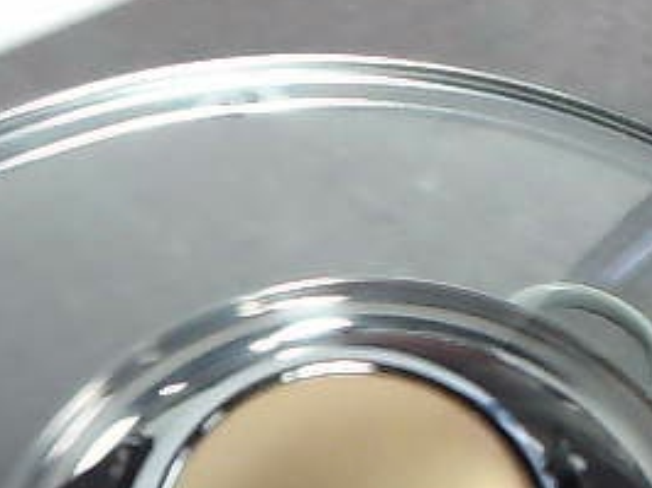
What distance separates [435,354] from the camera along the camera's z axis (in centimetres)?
21.4

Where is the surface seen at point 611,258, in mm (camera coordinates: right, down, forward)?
(56, 3, 218)

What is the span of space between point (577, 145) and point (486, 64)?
0.54 metres

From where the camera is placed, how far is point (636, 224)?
21.2cm

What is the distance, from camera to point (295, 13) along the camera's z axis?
0.79 m

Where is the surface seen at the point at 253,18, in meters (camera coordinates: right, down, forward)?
(-0.051, -0.159, 0.784)

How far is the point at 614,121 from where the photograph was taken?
205 mm

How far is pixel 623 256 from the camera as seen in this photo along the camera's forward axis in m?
0.22

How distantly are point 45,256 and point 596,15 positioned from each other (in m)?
0.63

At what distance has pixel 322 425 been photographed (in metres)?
0.10

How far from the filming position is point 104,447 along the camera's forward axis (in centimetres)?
21.2

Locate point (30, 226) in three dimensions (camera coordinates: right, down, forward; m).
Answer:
(-0.053, -0.003, 0.202)

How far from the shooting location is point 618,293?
0.22 metres

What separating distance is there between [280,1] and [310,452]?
722 millimetres

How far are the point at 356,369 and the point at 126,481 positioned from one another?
27 mm

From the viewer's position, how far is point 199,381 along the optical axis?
0.21m
